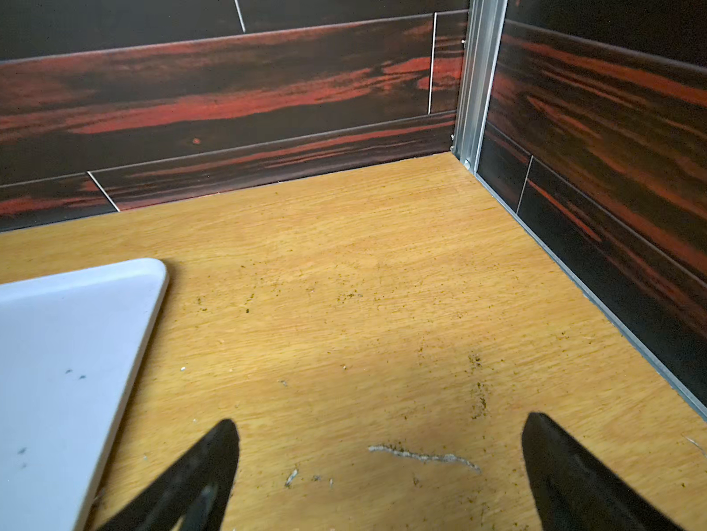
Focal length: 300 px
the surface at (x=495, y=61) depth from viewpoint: 14.7 in
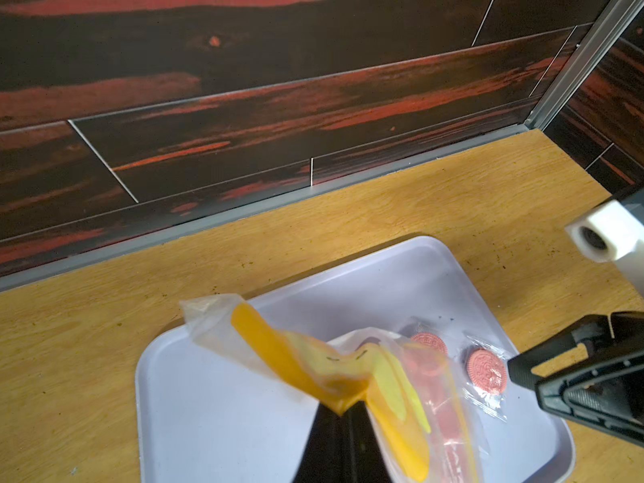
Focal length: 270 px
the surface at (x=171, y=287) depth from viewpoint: 13.0 in
